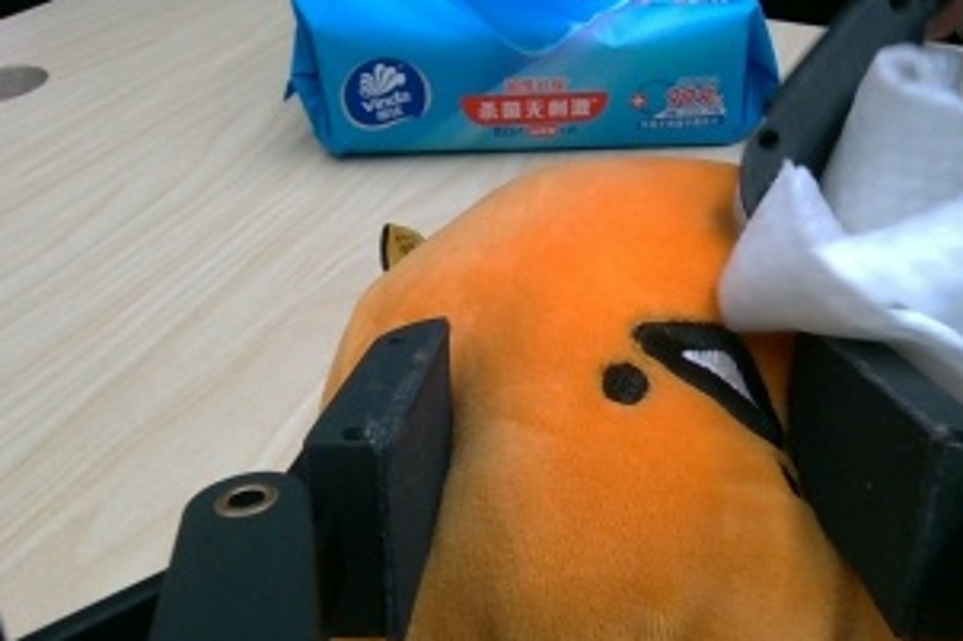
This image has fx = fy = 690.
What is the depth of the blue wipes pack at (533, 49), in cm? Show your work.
Physical size ≈ 19.5 cm
Edge pixels: (294, 49), (770, 49)
Size in pixels = 770 - 294 = 476 px
Distance = focal length × physical size / size in pixels = 690 × 19.5 / 476 = 28.3 cm
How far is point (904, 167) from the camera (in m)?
0.092
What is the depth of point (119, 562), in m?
0.168
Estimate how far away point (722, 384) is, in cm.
9.2
